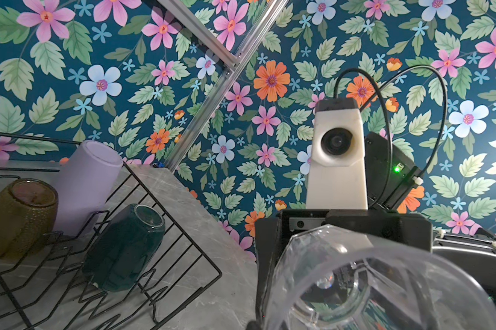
Q: Along its longest axis, how long is the lilac tumbler @ x=84, y=183? Answer in a sentence.
A: Based on the photo, the length of the lilac tumbler @ x=84, y=183 is estimated at 13.9 centimetres.
